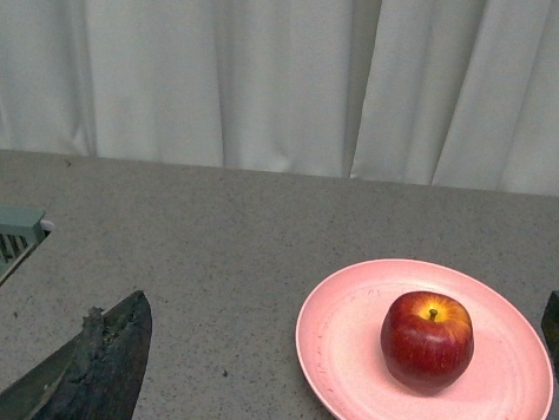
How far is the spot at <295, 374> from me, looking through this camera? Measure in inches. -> About 17 in.
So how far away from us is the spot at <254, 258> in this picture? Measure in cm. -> About 56 cm.
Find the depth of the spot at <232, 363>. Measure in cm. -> About 43 cm.
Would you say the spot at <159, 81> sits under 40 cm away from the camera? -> No.
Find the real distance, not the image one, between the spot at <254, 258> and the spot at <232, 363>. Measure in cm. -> About 16 cm.
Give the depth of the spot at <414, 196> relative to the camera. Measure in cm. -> About 70 cm.
